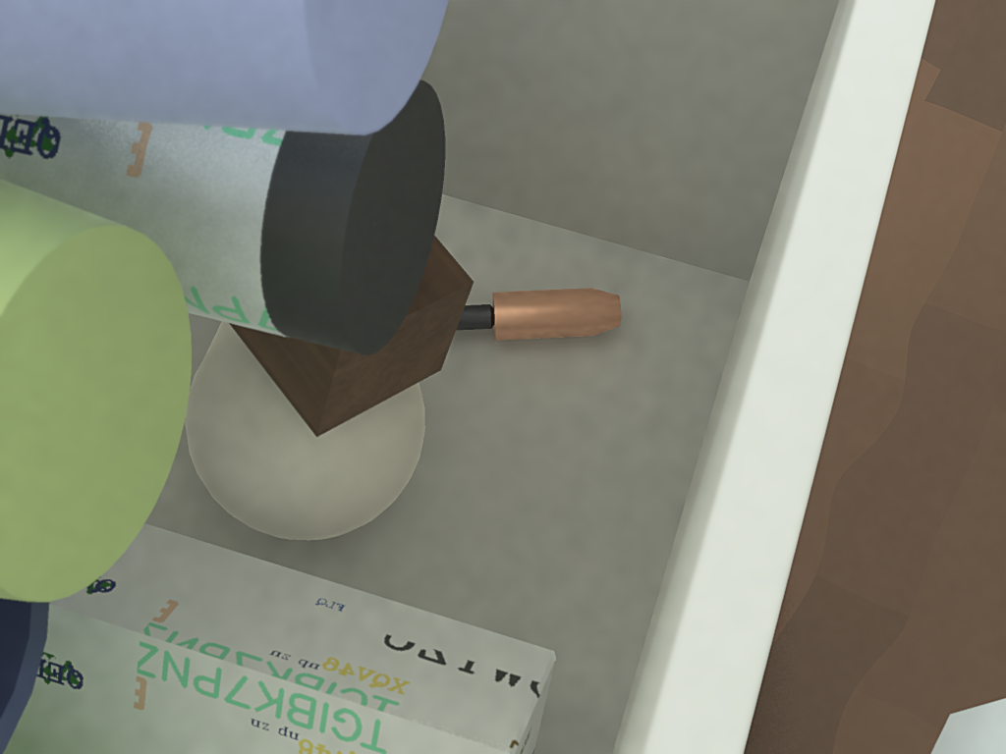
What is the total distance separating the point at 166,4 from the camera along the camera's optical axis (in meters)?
0.204

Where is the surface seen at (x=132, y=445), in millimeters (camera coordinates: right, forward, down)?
(-59, 257, 11)

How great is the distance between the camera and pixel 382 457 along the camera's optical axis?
1.190 feet

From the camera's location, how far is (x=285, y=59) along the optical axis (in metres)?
0.206

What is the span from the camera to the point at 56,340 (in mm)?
232

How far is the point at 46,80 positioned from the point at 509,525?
0.206m

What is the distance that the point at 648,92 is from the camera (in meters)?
0.373

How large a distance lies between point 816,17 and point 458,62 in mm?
92

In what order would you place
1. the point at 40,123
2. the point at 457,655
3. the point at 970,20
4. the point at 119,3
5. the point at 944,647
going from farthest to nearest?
the point at 970,20, the point at 944,647, the point at 457,655, the point at 40,123, the point at 119,3

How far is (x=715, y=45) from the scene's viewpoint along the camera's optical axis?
0.351 meters

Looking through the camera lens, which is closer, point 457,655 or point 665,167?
point 457,655

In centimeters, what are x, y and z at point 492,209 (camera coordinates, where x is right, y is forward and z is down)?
(-0.3, 44.0, -4.5)

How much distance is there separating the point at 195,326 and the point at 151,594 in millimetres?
107

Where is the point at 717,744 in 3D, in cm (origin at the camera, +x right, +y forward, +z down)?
(2.1, 16.0, 3.6)

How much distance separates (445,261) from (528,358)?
0.087 metres

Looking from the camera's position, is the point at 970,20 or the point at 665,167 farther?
the point at 970,20

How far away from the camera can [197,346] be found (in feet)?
1.378

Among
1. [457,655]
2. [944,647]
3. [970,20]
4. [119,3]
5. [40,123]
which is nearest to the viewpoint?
[119,3]

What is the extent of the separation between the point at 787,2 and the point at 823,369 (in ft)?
0.567

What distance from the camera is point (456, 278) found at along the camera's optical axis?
336mm

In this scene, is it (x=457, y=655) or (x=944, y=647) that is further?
(x=944, y=647)

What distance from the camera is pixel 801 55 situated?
0.345 meters
